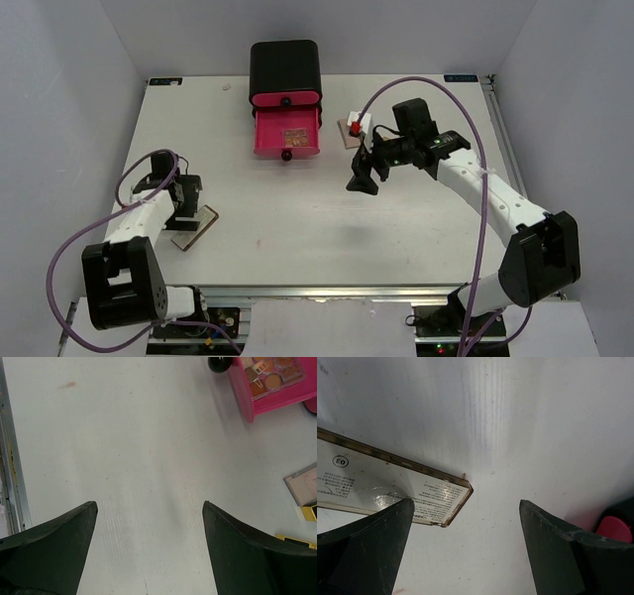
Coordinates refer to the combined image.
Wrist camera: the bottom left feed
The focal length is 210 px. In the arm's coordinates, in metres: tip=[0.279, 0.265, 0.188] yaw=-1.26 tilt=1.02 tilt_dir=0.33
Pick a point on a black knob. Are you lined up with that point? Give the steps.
Black knob: at (220, 361)
Spot straight below the gripper: (157, 510)
Gap right in the image ≈ 0.078 m
Gap up in the image ≈ 0.181 m
Image right, in the arm's axes = (cos(yaw), sin(yaw)) = (cos(-1.26), sin(-1.26)) = (0.306, -0.952)
Image up, in the arm's axes = (-sin(yaw), cos(yaw)) = (0.952, 0.306)
Move = gap right × image right + gap up × image up = 0.078 × (0.306, -0.952) + 0.181 × (0.952, 0.306) = (0.196, -0.019) m
Goal = tip + move = (0.279, 0.265) + (0.196, -0.019) = (0.475, 0.246) m
Distance to move = √(0.196² + (-0.019)²) = 0.197 m
Lined up (within 0.02 m)? 0.197 ≥ 0.02, so no
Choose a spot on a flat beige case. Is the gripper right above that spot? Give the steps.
Flat beige case: at (309, 481)
Spot straight below the gripper: (157, 510)
Gap right in the image ≈ 0.221 m
Gap up in the image ≈ 0.044 m
Image right, in the arm's axes = (cos(yaw), sin(yaw)) = (cos(-1.26), sin(-1.26)) = (0.306, -0.952)
Image up, in the arm's axes = (-sin(yaw), cos(yaw)) = (0.952, 0.306)
Move = gap right × image right + gap up × image up = 0.221 × (0.306, -0.952) + 0.044 × (0.952, 0.306) = (0.110, -0.197) m
Goal = tip + move = (0.279, 0.265) + (0.110, -0.197) = (0.389, 0.068) m
Distance to move = √(0.110² + (-0.197)²) = 0.226 m
Lined up (within 0.02 m)? 0.226 ≥ 0.02, so no
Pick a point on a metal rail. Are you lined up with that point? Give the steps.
Metal rail: at (6, 448)
Spot straight below the gripper: (157, 510)
Gap right in the image ≈ -0.254 m
Gap up in the image ≈ 0.099 m
Image right, in the arm's axes = (cos(yaw), sin(yaw)) = (cos(-1.26), sin(-1.26)) = (0.306, -0.952)
Image up, in the arm's axes = (-sin(yaw), cos(yaw)) = (0.952, 0.306)
Move = gap right × image right + gap up × image up = -0.254 × (0.306, -0.952) + 0.099 × (0.952, 0.306) = (0.017, 0.272) m
Goal = tip + move = (0.279, 0.265) + (0.017, 0.272) = (0.296, 0.537) m
Distance to move = √(0.017² + 0.272²) = 0.273 m
Lined up (within 0.02 m)? 0.273 ≥ 0.02, so no
